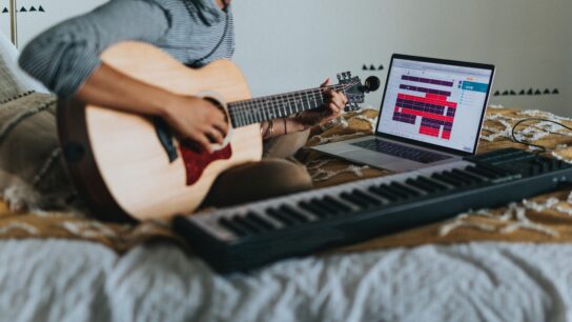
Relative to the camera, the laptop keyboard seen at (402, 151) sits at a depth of 267.6cm.
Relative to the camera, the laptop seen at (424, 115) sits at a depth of 272.7cm.
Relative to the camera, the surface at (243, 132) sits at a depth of 237.4cm.
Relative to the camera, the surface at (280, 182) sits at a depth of 219.0cm.
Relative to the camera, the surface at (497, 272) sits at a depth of 189.1cm.
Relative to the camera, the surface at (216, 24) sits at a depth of 244.0cm.
